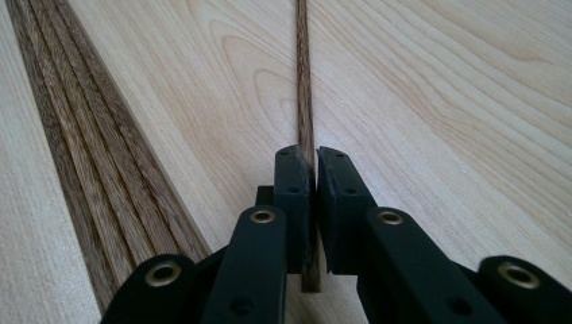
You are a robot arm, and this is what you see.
Now find how far pixel [258, 150] is from pixel [96, 130]. [centimetres] No need to be exact. Digits only.
7
How far off is pixel [42, 296] from pixel [139, 118]? [centimetres] No need to be exact. Digits only.
7
From the viewpoint of this shot, is pixel [42, 296] under 6 cm away? Write 1 for yes and 0 for no.
0
Say the depth of pixel [544, 294]. [centimetres] No need to be exact. Digits only.
5
Need the farther of pixel [96, 130] and pixel [34, 308] from the camera.
pixel [96, 130]
